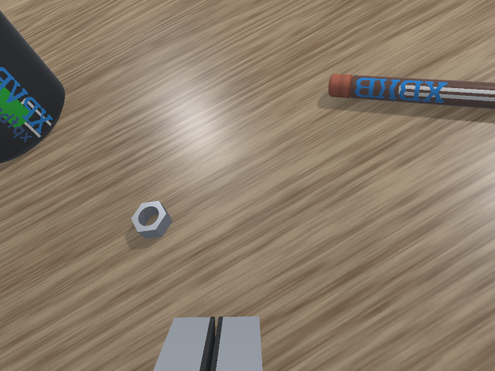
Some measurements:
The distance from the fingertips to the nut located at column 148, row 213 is 62 mm.
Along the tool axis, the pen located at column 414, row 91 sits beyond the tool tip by 48 mm.
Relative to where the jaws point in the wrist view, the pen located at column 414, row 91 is 76 mm up.
